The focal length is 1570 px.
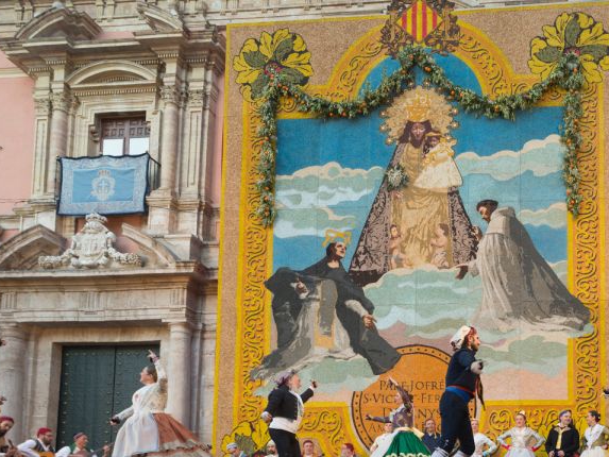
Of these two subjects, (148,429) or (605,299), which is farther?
(605,299)

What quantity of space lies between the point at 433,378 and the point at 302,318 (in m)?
2.33

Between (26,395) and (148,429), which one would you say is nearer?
(148,429)

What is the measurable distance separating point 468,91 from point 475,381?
970cm

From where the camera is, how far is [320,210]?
990 inches

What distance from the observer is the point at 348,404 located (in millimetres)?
24232

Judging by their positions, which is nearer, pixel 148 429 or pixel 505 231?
pixel 148 429

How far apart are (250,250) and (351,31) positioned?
391cm

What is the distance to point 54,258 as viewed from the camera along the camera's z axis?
26519 mm

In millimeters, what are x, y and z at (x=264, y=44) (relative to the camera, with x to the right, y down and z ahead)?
(-660, -3015, 25738)

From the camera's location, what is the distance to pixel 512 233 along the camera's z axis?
24.4m

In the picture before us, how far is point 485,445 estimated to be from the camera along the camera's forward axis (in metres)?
22.7

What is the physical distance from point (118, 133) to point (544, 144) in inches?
307

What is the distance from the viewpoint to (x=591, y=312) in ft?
78.0

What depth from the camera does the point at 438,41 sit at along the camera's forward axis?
82.7 ft

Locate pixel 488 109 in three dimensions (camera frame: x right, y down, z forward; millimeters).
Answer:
(2895, -1866, 24769)

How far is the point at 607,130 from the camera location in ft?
80.0

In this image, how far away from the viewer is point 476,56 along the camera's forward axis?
2500 centimetres

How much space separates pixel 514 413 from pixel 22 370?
848cm

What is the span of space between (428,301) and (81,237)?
6.19 metres

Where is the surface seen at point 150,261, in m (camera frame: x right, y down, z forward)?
(-2.56, 0.56, 26.20)
